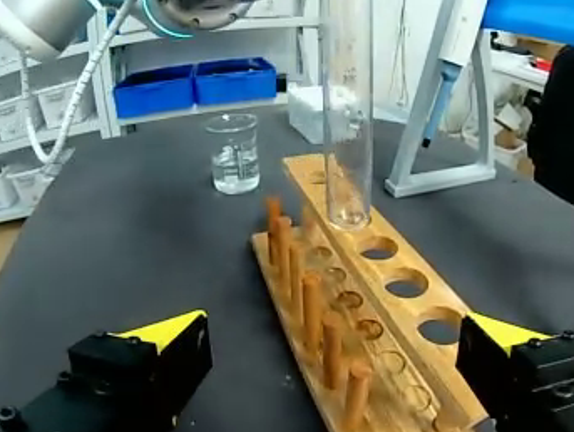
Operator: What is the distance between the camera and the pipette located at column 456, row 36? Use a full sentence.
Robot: The depth at the pipette located at column 456, row 36 is 10.3 in.
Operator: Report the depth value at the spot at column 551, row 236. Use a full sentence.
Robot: The z-distance from the camera to the spot at column 551, row 236 is 11.9 in.
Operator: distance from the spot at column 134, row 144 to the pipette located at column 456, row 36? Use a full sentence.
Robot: The vector from the spot at column 134, row 144 to the pipette located at column 456, row 36 has a length of 21.9 in.
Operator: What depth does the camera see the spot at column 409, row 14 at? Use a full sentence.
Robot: In camera coordinates, the spot at column 409, row 14 has a depth of 87.7 in.
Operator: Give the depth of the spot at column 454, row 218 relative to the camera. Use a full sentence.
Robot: The camera's distance to the spot at column 454, row 218 comes out to 13.8 in.
